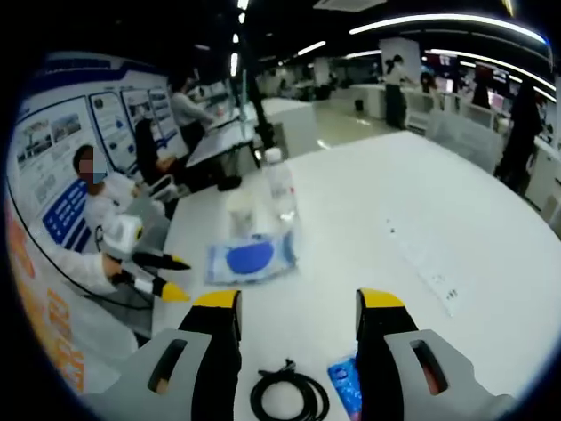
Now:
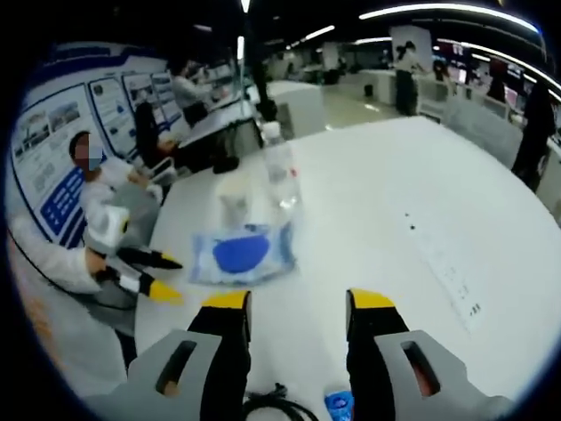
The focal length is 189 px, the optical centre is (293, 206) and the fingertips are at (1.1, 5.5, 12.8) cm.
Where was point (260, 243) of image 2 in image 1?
[266, 248]
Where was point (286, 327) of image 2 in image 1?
[291, 316]
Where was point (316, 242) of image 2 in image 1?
[313, 247]
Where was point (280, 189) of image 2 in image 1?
[281, 204]
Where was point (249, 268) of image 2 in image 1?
[258, 269]
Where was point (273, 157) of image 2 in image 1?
[273, 177]
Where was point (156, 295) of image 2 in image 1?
[168, 296]
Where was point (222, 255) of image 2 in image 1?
[234, 259]
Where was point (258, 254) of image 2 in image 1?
[265, 257]
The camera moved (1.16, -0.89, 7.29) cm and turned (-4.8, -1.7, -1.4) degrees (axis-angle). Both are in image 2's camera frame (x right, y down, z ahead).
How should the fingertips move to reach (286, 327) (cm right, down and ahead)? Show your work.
Match in image 1: (291, 316)
Lens distortion: too large to triangulate
Depth by eye ≈ 22.2 cm
Right of the camera ≈ -1.0 cm
Down from the camera ≈ 16.9 cm
Offset = (right, down, depth) - fingertips = (-1.0, 16.9, 22.2) - (1.1, 5.5, 12.8) = (-2.1, 11.4, 9.4) cm
Between the fingers? no
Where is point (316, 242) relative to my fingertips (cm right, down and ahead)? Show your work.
Match in image 1: (313, 247)
Lens distortion: small
With the camera's turn undone = (313, 247) rotated by (4.8, 1.7, 1.4) degrees = (318, 231)
Disparity in y = 231 - 242 = -11 px
Pixels from centre = 231 - 206 = 25 px
Depth = (focal length · move down - pixels from centre · move ahead) / disparity = (189 · (-0.89) - 25 · 7.29) / (-11) = (-168.21 - 182.25) / (-11) = -350.46 / (-11) = 31.9 cm
Right of the camera ≈ 3.8 cm
Down from the camera ≈ 6.2 cm
Offset = (right, down, depth) - fingertips = (3.8, 6.2, 31.9) - (1.1, 5.5, 12.8) = (2.7, 0.7, 19.1) cm
Between the fingers? no
